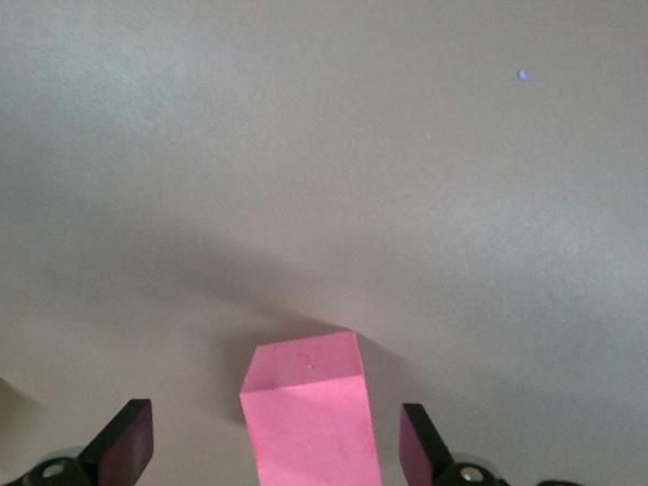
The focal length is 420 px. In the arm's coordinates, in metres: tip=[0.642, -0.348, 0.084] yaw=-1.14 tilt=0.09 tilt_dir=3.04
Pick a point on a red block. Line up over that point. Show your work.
Red block: pixel (311, 418)
Spot straight below the gripper: (285, 382)
Gap right in the image: about 0.012 m
Gap up in the image: about -0.015 m
Image right, in the arm's axes = (cos(yaw), sin(yaw)) = (cos(-1.14), sin(-1.14)) = (0.418, -0.909)
Image up, in the arm's axes = (-sin(yaw), cos(yaw)) = (0.909, 0.418)
Move = gap right * image right + gap up * image up = 0.012 * (0.418, -0.909) + (-0.015) * (0.909, 0.418) = (-0.009, -0.017) m
Goal = tip + move = (0.642, -0.348) + (-0.009, -0.017) = (0.633, -0.365) m
Length of the move = sqrt((-0.009)^2 + (-0.017)^2) = 0.019 m
Lined up before the move (within 0.02 m)? 0.019 < 0.02, so yes
